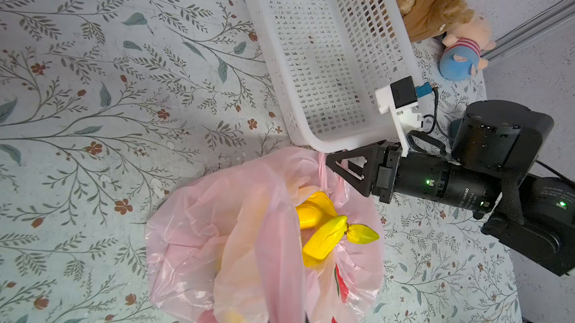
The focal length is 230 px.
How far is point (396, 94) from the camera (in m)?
0.278
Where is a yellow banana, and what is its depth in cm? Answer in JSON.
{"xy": [361, 234], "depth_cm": 30.6}
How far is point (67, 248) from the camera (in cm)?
26.3
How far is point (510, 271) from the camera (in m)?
0.590
